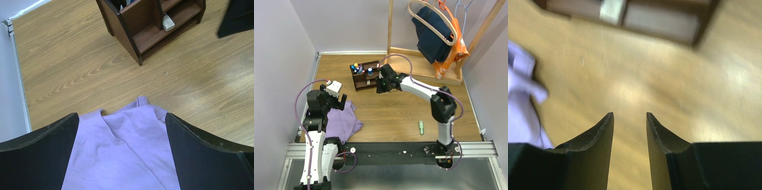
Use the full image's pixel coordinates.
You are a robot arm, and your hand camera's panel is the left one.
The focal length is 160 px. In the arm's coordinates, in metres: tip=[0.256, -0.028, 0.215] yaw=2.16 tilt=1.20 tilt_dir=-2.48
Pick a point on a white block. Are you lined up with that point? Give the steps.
White block: pixel (168, 23)
Where the gripper would land if lowered vertically: (142, 133)
Error right in the image ≈ 0.069 m
Error up in the image ≈ 0.226 m
Image right, in the arm's axes = (cos(yaw), sin(yaw)) = (cos(2.16), sin(2.16)) = (-0.556, 0.831)
Image up, in the arm's axes = (-sin(yaw), cos(yaw)) = (-0.831, -0.556)
Move = error right × image right + error up × image up = 0.069 × (-0.556, 0.831) + 0.226 × (-0.831, -0.556) = (-0.226, -0.068) m
New position = tip + move = (0.256, -0.028) + (-0.226, -0.068) = (0.030, -0.096) m
Length of the move = √((-0.226)² + (-0.068)²) = 0.236 m
Lined up (within 0.02 m)? 0.236 ≥ 0.02, so no
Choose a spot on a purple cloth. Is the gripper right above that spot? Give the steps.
Purple cloth: pixel (119, 154)
Where the gripper would land if lowered vertically: (142, 133)
Error right in the image ≈ -0.050 m
Error up in the image ≈ -0.041 m
Image right, in the arm's axes = (cos(yaw), sin(yaw)) = (cos(2.16), sin(2.16)) = (-0.556, 0.831)
Image up, in the arm's axes = (-sin(yaw), cos(yaw)) = (-0.831, -0.556)
Move = error right × image right + error up × image up = -0.050 × (-0.556, 0.831) + (-0.041) × (-0.831, -0.556) = (0.062, -0.019) m
New position = tip + move = (0.256, -0.028) + (0.062, -0.019) = (0.318, -0.047) m
Length of the move = √(0.062² + (-0.019)²) = 0.065 m
Lined up (within 0.02 m)? 0.065 ≥ 0.02, so no
